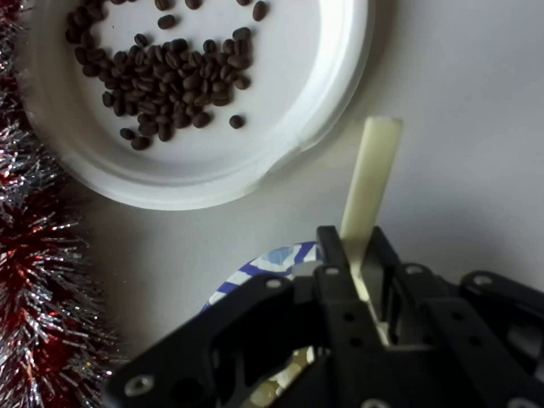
<question>how far between the white spoon at (x=372, y=175) and the spot at (x=377, y=366)
(Unit: cm)</question>
<answer>It's about 7.5 centimetres.</answer>
<question>Give an estimate of the distance between the spot at (x=26, y=285) and the spot at (x=329, y=302). (Unit: cm)</question>
<answer>About 19.6 centimetres.</answer>
<question>Estimate the real-world distance between the spot at (x=317, y=259) and the spot at (x=330, y=69). (Unit: cm)</question>
<answer>roughly 11.8 centimetres</answer>
<question>Answer this for the image: the white spoon at (x=372, y=175) closer to the camera than the spot at (x=50, y=349)? Return a boolean.</question>
<answer>true</answer>
<question>Can you tell me whether the spot at (x=377, y=366) or the spot at (x=170, y=217) is closer to the camera?</question>
<answer>It's the spot at (x=377, y=366).</answer>
<question>what depth is the spot at (x=329, y=302) at
(Unit: cm)</question>
<answer>About 10.5 centimetres.</answer>
<question>the spot at (x=330, y=69) further than 9 centimetres from cam
Return a boolean.</question>
<answer>true</answer>
